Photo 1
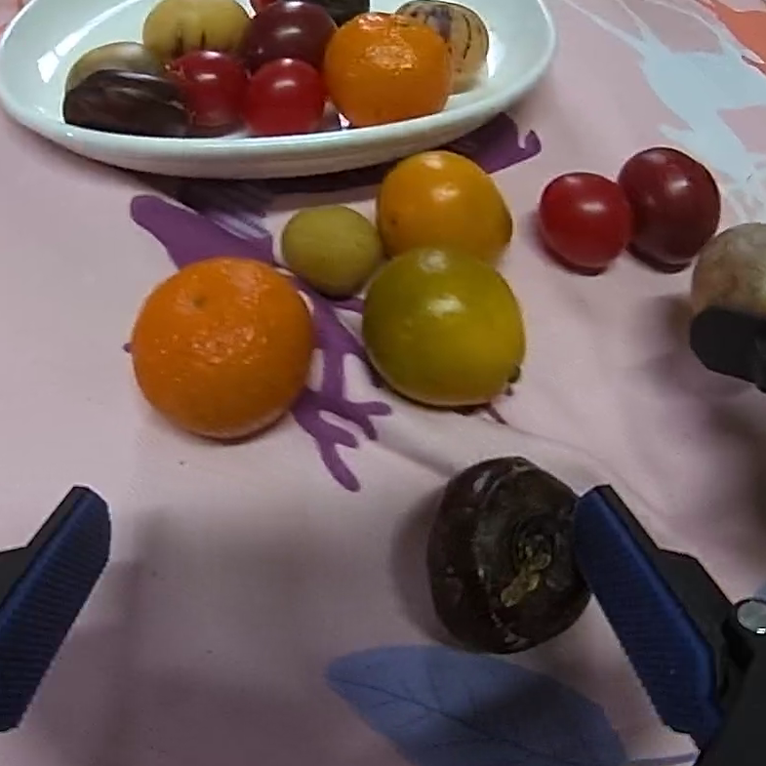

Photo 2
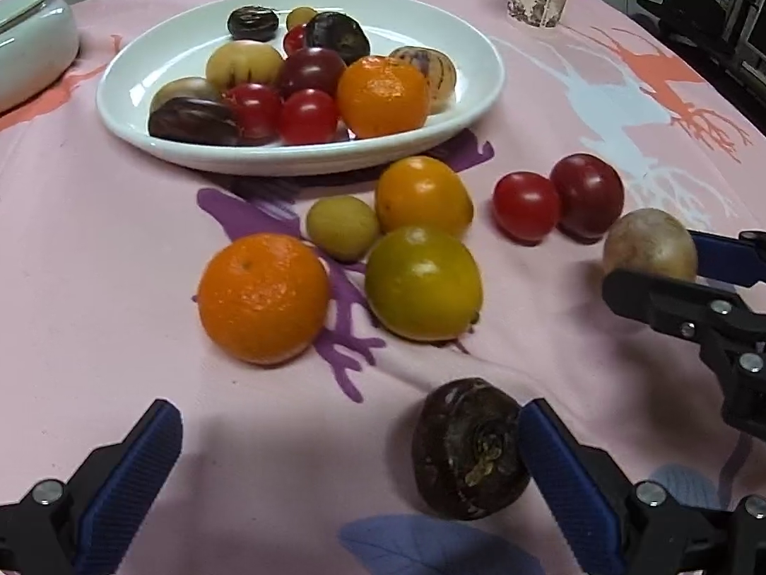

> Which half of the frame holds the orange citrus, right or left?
Left.
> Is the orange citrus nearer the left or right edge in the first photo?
Left.
